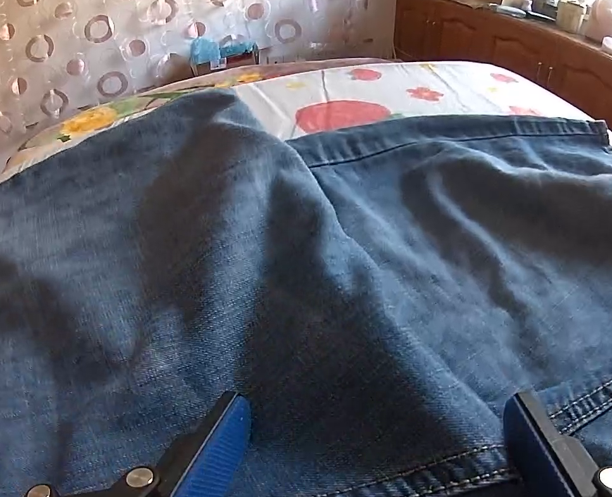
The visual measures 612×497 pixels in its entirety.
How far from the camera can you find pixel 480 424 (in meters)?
0.090

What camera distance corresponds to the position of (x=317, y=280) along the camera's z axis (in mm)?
125

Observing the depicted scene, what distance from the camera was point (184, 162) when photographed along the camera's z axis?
16.9 cm

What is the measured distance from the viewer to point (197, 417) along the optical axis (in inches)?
4.13

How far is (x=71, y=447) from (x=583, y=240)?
22.7cm

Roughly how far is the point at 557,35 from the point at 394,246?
143.7cm

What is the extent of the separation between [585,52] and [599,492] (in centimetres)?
144.2

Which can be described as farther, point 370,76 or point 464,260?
point 370,76

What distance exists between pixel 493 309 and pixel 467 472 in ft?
0.231

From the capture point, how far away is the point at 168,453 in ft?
0.258

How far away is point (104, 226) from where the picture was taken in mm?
155

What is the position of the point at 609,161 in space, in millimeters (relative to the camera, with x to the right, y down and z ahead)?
(222, -76, 227)

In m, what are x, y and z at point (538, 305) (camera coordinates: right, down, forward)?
(0.090, 0.020, 0.133)

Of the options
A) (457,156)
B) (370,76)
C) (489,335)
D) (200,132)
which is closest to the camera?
(489,335)

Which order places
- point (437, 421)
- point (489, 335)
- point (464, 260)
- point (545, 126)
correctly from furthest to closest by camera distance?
point (545, 126) > point (464, 260) > point (489, 335) > point (437, 421)

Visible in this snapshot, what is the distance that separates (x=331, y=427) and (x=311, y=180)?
0.099m

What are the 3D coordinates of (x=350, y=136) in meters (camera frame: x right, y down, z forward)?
(0.025, -0.066, 0.226)

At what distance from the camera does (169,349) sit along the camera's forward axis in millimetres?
119

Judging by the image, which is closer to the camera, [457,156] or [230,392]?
[230,392]

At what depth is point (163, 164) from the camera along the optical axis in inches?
6.79

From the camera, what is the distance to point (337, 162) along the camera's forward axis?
21.3 cm

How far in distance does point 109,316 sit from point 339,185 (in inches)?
4.83

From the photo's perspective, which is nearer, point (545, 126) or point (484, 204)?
point (484, 204)
